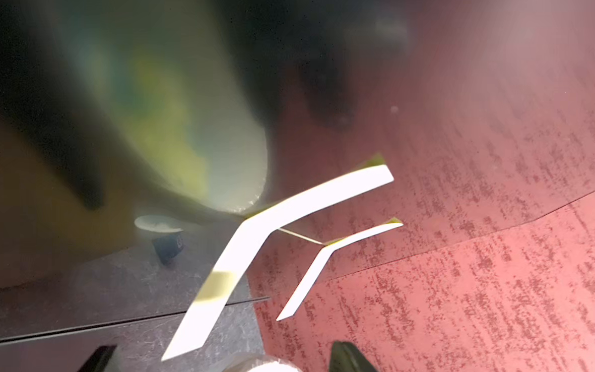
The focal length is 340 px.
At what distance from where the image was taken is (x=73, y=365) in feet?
1.195

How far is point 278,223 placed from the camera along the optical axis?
0.325 ft

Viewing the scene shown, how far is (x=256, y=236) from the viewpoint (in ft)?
0.313

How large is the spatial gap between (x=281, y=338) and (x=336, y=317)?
0.144 meters

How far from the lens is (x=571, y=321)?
69.0 centimetres

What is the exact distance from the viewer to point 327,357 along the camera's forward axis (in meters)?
0.806

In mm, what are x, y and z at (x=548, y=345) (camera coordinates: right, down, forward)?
(413, 251, 694)

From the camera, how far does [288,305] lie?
0.185 m

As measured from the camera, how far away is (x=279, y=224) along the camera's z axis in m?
0.100

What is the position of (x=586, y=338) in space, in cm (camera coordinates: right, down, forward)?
(45.8, 23.1, 68.1)

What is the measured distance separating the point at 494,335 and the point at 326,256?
2.203 ft

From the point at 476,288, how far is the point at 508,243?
0.097 metres

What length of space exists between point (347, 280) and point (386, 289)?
0.265ft

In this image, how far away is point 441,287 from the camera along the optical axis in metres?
0.757

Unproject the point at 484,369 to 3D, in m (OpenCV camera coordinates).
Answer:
(0.326, 0.308, 0.717)

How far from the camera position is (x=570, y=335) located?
0.688 m
